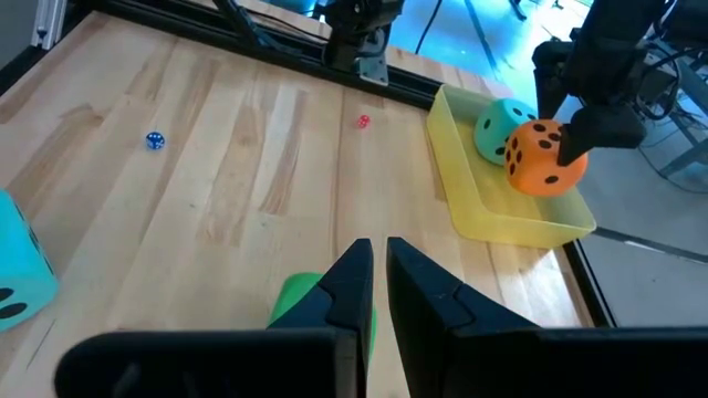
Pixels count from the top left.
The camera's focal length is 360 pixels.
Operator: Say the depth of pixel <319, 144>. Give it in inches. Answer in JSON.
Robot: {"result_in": 19.3}
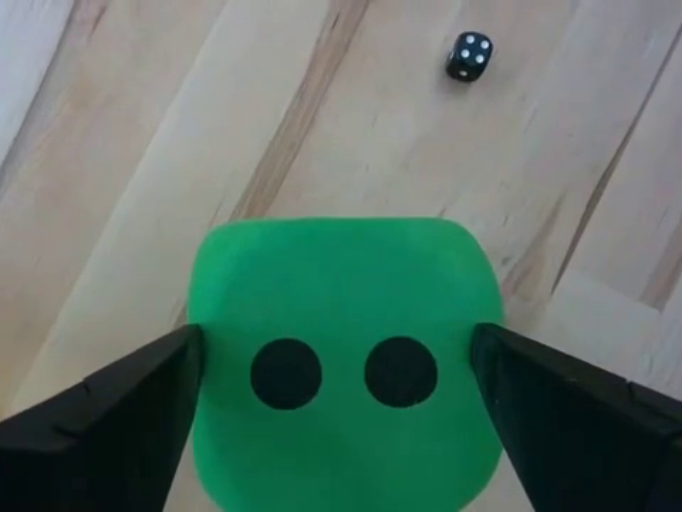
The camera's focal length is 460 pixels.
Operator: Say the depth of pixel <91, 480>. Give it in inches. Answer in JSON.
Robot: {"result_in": 2.3}
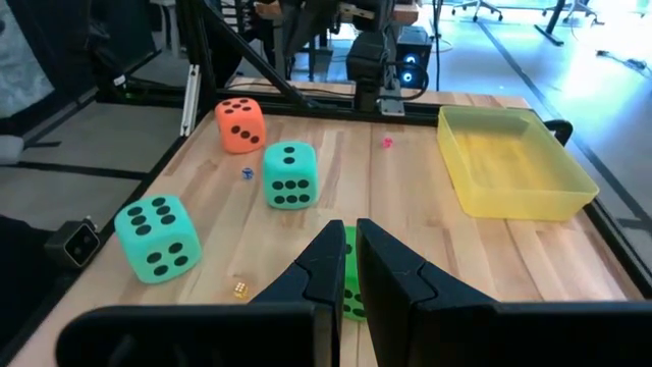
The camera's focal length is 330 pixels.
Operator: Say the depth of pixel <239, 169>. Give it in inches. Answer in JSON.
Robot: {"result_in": 23.7}
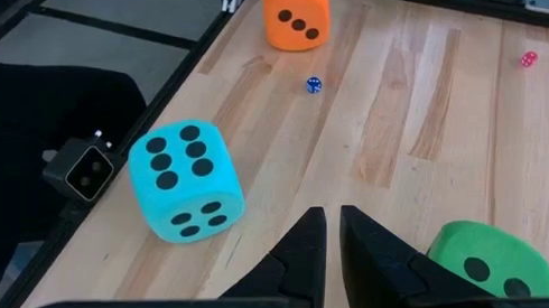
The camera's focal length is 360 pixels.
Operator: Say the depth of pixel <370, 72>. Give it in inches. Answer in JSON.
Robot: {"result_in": 18.0}
